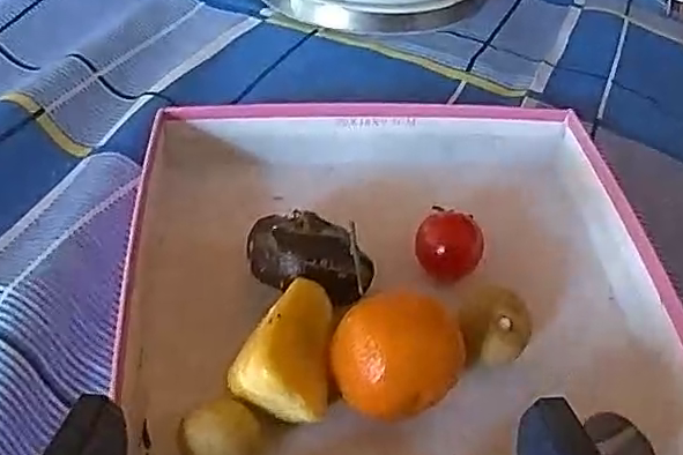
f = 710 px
> To put the small red fruit at (447, 241) dead centre, is aiming the camera a bit more to the left the correct fix? Format: JSON
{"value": "no"}
> If someone meant to list the yellow wedge at (286, 366) and the small red fruit at (447, 241) from right to left but mistakenly went left to right, which would they name first, the yellow wedge at (286, 366) or the small red fruit at (447, 241)? Format: JSON
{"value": "the yellow wedge"}
